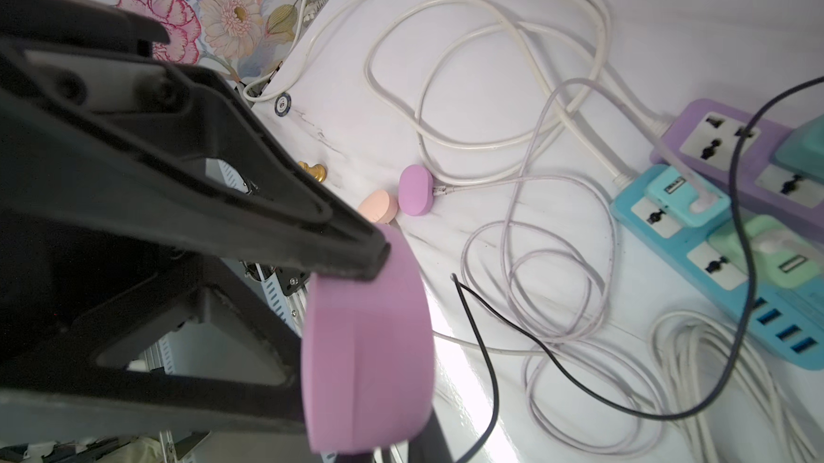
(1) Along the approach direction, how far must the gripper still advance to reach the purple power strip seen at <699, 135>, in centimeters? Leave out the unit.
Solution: 19.0
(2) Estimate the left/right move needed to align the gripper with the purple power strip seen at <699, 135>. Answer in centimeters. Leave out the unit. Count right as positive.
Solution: 24.6
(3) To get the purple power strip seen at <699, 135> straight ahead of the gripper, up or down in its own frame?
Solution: up
